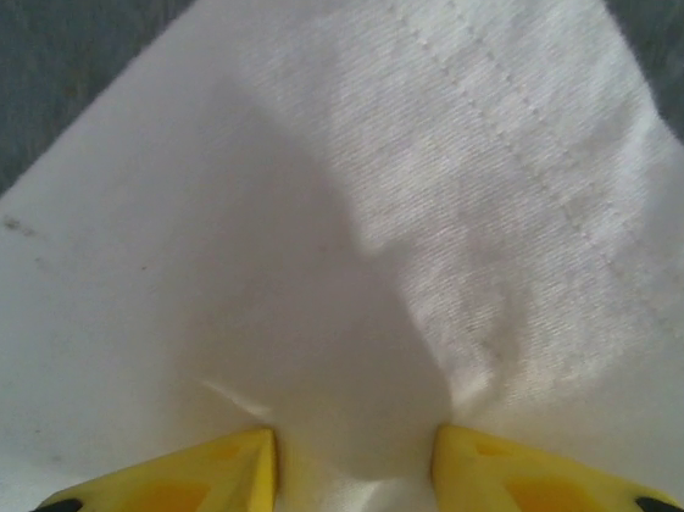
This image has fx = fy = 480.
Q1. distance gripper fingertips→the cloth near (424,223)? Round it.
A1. Approx. 0.05 metres

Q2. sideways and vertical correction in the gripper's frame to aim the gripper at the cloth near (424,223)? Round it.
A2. 0.01 metres to the right, then 0.04 metres up

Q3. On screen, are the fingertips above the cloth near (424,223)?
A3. No

